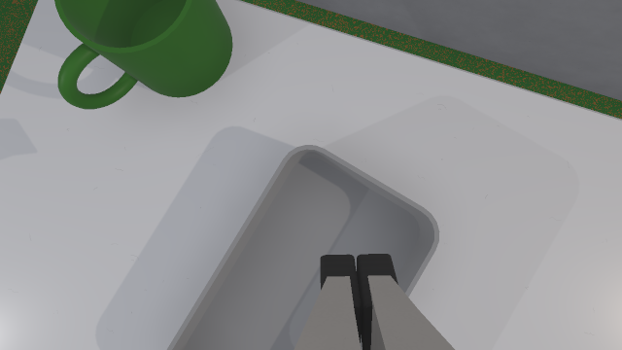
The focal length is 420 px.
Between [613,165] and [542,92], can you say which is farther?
[542,92]

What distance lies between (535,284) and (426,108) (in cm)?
14.4

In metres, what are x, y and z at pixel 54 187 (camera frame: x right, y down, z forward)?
(-0.190, 0.009, 0.309)

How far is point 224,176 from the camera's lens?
30.4 cm

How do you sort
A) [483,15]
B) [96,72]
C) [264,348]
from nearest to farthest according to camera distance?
[264,348], [96,72], [483,15]

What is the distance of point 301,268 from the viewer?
11.54 inches

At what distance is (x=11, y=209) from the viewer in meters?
0.309

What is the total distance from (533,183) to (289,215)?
174 mm

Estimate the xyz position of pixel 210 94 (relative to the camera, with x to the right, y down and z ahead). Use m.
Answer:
(-0.075, -0.060, 0.310)

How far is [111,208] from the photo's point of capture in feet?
1.003

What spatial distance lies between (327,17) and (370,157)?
775 mm

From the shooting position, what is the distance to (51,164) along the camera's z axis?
0.310 m

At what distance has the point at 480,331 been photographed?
287 mm

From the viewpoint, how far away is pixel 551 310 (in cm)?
28.6

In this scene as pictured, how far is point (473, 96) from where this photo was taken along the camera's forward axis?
301 millimetres

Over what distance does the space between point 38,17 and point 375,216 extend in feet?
0.979

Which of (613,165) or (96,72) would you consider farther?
(96,72)

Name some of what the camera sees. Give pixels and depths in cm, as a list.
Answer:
- tray (292, 245): 29.5 cm
- mug (153, 62): 24.1 cm
